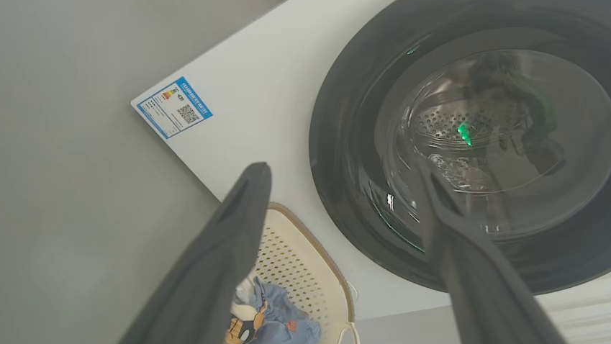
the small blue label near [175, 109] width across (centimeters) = 6.6
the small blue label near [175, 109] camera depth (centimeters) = 51.5
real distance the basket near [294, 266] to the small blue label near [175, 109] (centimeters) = 33.7
